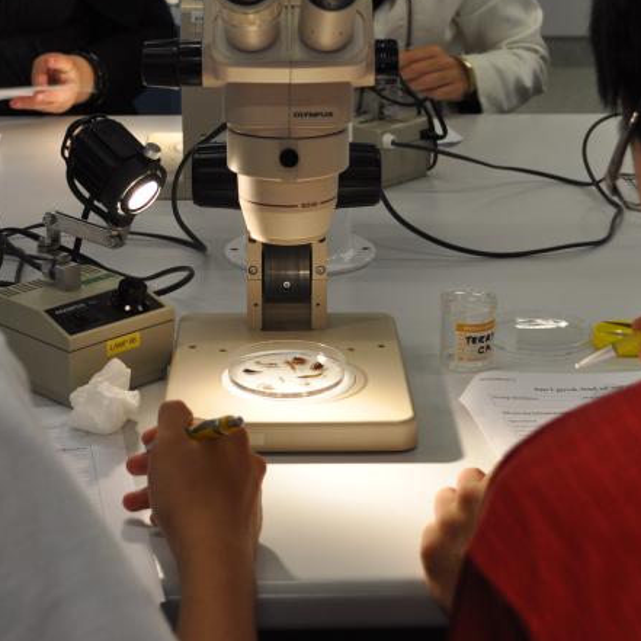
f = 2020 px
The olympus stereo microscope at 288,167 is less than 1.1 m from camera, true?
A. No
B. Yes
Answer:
A
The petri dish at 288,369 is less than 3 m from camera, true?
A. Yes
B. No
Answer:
A
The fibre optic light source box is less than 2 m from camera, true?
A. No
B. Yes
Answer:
B
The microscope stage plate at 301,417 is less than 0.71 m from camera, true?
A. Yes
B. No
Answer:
B
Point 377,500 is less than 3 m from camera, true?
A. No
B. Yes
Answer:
B
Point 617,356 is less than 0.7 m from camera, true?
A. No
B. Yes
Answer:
A
